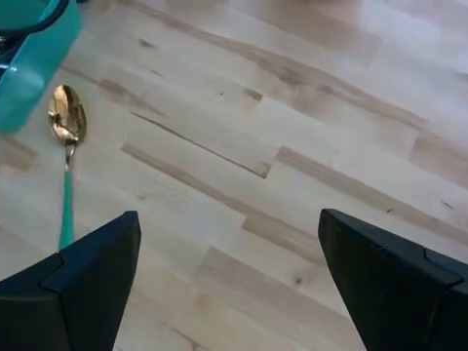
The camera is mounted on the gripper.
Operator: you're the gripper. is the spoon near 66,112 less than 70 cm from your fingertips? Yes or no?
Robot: Yes.
